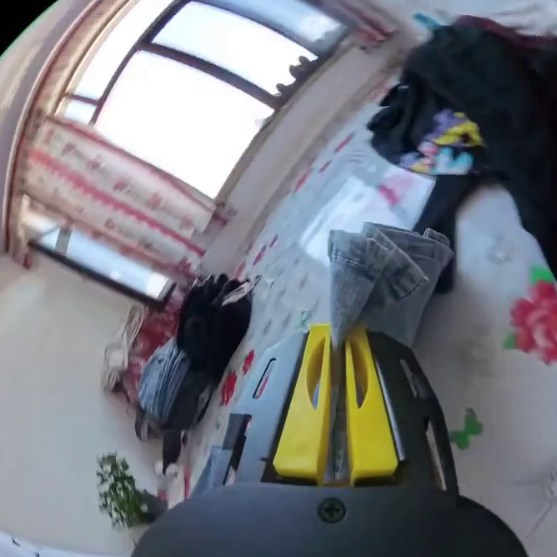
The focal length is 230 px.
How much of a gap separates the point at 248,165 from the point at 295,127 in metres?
0.434

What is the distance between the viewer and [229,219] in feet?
6.000

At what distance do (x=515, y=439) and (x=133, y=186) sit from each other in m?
2.202

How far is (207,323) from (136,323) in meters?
1.128

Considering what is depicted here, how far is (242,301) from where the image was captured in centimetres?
91.4

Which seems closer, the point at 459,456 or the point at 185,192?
the point at 459,456

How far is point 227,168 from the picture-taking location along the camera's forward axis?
69.38 inches

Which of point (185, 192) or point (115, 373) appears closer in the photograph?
point (115, 373)

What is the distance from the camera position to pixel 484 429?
0.387 feet

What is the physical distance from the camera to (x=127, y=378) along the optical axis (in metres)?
1.359

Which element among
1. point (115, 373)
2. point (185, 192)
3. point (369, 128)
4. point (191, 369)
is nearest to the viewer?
point (369, 128)

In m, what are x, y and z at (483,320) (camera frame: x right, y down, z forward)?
(0.205, 0.033, 0.173)

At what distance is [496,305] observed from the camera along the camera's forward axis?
0.167 meters

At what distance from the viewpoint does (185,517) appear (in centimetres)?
3.5

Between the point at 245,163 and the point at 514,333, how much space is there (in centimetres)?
182.9

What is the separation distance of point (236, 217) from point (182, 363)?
4.130 ft

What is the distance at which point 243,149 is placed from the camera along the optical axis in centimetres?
174.1

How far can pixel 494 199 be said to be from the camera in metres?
0.220

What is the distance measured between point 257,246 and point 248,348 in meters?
0.865

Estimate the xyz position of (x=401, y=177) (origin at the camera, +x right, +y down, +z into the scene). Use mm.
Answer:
(260, -239, 457)

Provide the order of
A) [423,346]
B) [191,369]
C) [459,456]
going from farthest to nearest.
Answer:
1. [191,369]
2. [423,346]
3. [459,456]

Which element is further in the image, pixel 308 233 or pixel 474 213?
pixel 308 233

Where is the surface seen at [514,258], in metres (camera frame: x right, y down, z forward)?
(0.247, -0.038, 0.169)
